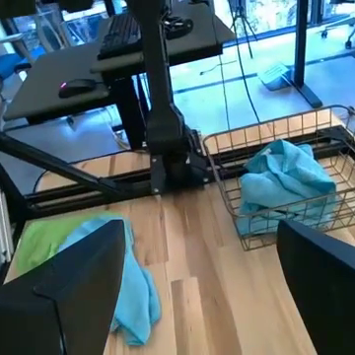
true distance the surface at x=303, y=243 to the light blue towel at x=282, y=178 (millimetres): 464
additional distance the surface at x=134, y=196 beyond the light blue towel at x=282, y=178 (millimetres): 173
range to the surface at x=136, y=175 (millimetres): 741
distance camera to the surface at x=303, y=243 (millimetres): 88
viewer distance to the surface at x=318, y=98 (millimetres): 2508
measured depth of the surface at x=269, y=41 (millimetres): 3472
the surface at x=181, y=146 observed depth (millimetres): 630
